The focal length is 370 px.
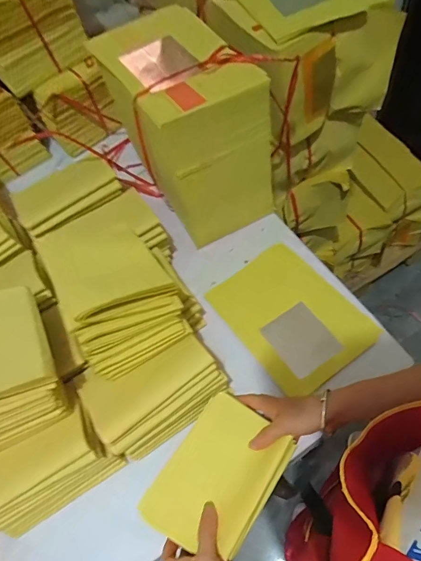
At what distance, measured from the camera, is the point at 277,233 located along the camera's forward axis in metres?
0.673

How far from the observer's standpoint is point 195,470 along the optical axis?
446 millimetres

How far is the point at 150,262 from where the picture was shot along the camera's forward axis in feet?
1.659

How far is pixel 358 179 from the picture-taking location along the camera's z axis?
1343 millimetres

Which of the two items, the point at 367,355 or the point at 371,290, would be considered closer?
the point at 367,355

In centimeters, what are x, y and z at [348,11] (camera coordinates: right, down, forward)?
(24.1, -43.7, 68.1)

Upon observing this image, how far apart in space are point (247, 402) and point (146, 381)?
0.441ft

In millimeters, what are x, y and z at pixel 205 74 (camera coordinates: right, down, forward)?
(2, -254, 536)

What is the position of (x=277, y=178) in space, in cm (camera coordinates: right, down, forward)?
(15.3, -20.4, 82.1)

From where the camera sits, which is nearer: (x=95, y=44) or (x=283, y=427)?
(x=283, y=427)

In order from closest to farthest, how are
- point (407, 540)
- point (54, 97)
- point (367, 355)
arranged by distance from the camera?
point (407, 540)
point (367, 355)
point (54, 97)

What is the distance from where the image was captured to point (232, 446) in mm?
458

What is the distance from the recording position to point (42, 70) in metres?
0.786

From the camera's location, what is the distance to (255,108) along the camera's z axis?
542mm

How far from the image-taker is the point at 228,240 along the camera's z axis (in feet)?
2.210

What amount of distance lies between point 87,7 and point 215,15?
1.532 feet

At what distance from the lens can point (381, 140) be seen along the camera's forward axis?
1.373 meters

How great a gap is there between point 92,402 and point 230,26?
0.646 metres

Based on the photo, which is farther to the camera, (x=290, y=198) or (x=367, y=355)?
(x=290, y=198)

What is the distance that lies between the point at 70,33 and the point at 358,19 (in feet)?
1.624

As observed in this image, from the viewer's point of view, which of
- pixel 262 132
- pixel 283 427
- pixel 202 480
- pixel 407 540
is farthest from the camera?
pixel 262 132

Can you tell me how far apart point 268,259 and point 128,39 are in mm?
386

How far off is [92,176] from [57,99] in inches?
8.15
